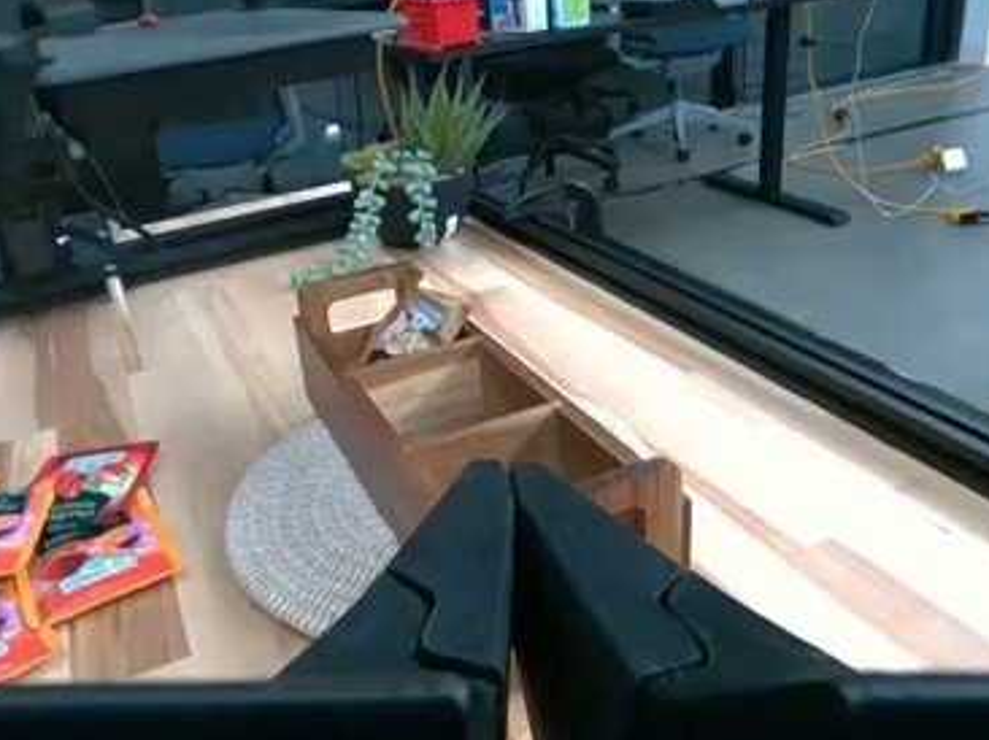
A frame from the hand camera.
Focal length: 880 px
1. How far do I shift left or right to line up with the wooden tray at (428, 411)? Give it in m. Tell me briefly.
0.016 m to the left, approximately.
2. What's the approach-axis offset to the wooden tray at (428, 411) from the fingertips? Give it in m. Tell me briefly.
0.283 m more.
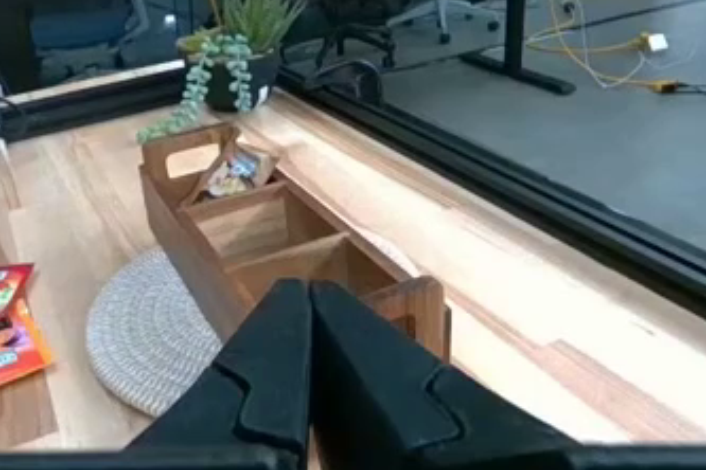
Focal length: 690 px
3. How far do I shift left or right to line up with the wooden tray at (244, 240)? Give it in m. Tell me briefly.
0.016 m to the left, approximately.
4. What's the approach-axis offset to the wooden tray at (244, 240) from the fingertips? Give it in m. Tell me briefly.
0.283 m more.
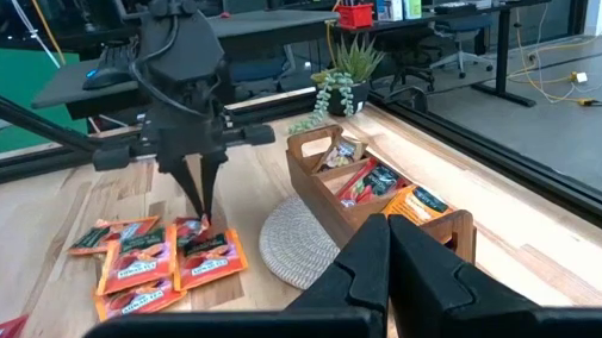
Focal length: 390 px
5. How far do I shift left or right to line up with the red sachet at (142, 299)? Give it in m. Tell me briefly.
0.196 m to the left, approximately.
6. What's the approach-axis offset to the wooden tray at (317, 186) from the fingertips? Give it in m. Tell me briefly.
0.252 m more.
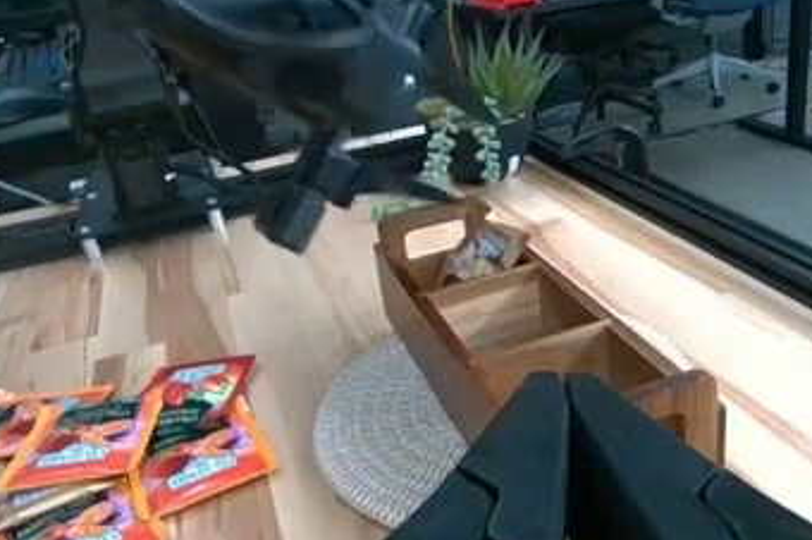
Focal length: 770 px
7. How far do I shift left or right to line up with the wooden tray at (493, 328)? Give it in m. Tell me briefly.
0.016 m to the left, approximately.
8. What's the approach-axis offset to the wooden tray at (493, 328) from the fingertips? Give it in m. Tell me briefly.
0.283 m more.
